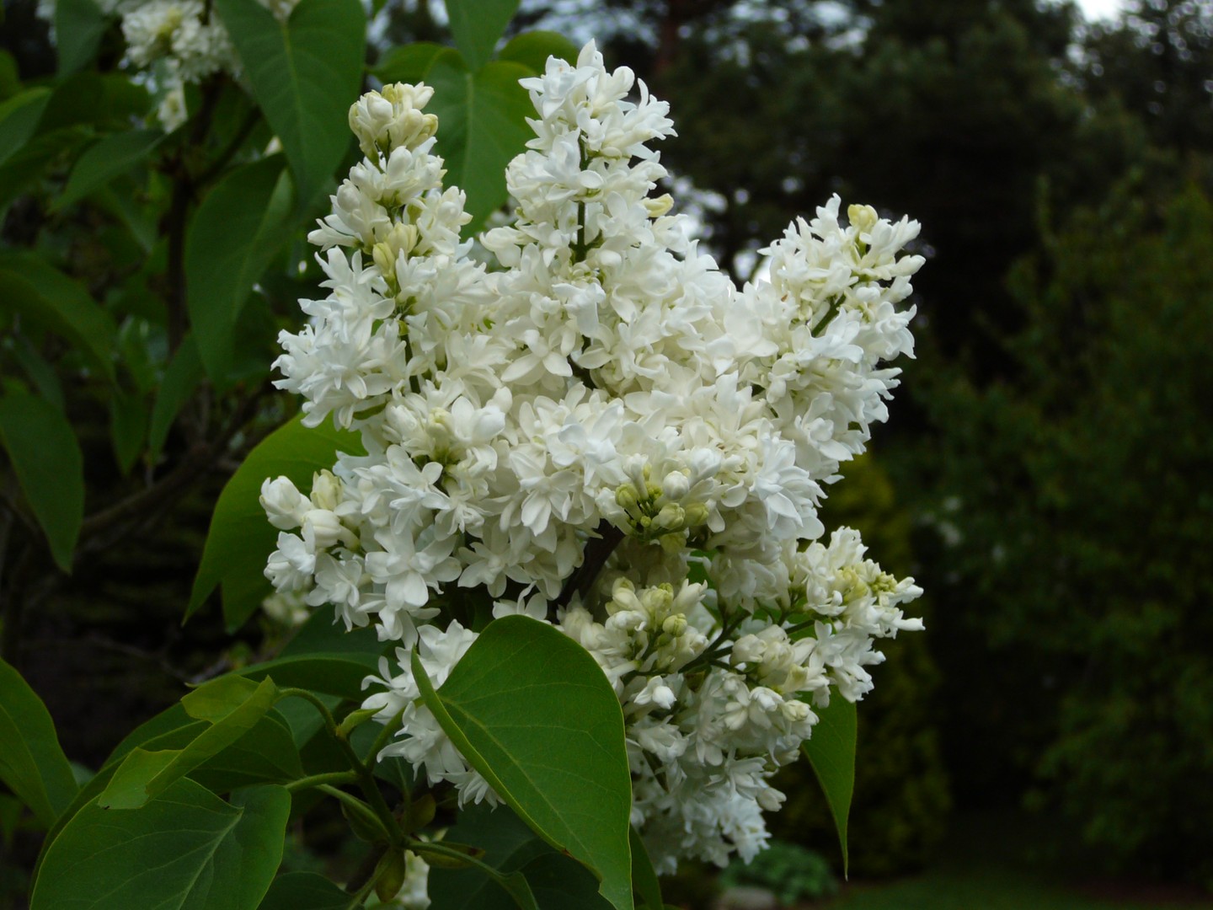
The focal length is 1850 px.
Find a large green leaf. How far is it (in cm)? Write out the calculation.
Pixel: (232, 255)
Edges: (207, 374), (261, 160)
Size in the image = √((261 − 207)² + (374 − 160)²) = 221 px
Physical size ≈ 7.4 cm
Depth = focal length × physical size / size in the image = 1850 × 7.4 / 221 = 61.9 cm
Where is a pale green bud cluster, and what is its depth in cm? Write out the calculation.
Pixel: (660, 511)
Edges: (615, 493), (702, 524)
Size in the image = √((702 − 615)² + (524 − 493)²) = 92 px
Physical size ≈ 2.1 cm
Depth = focal length × physical size / size in the image = 1850 × 2.1 / 92 = 42.2 cm
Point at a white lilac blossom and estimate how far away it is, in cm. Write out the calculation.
Pixel: (595, 444)
Edges: (389, 86), (777, 802)
Size in the image = √((777 − 389)² + (802 − 86)²) = 814 px
Physical size ≈ 19.6 cm
Depth = focal length × physical size / size in the image = 1850 × 19.6 / 814 = 44.5 cm
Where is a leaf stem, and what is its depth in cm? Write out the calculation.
Pixel: (359, 810)
Edges: (317, 784), (399, 838)
Size in the image = √((399 − 317)² + (838 − 784)²) = 98 px
Physical size ≈ 2.4 cm
Depth = focal length × physical size / size in the image = 1850 × 2.4 / 98 = 45.3 cm
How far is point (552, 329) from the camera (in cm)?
44.7
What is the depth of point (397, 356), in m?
0.44
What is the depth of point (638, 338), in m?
0.45
